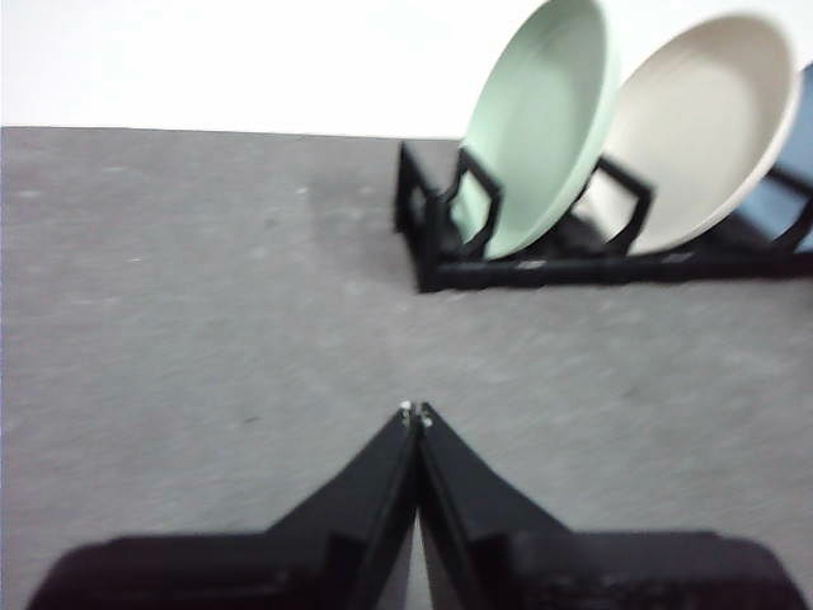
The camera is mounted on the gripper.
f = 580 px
For alignment with the green plate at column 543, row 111, the direction of travel is right.
Going by the hand-eye camera, the hand must shift toward the green plate up.
The sideways correction needed to align the end effector with the rack at column 572, row 254 is 13 centimeters to the right.
